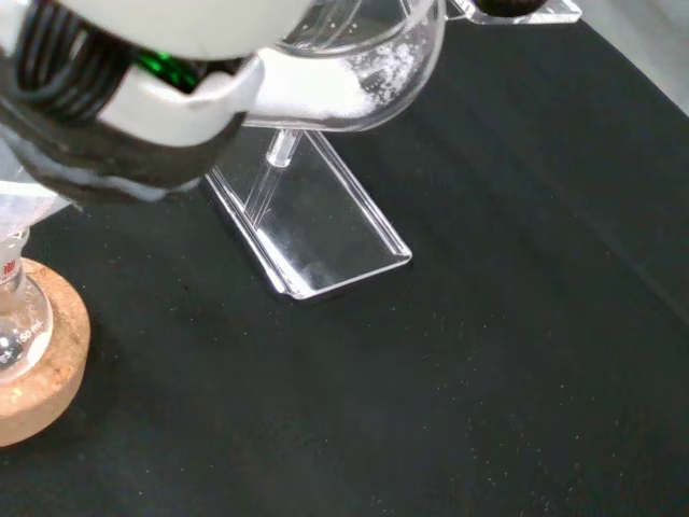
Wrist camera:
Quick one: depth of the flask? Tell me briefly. Somewhere near 251 mm.
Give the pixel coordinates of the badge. I can't see the badge here.
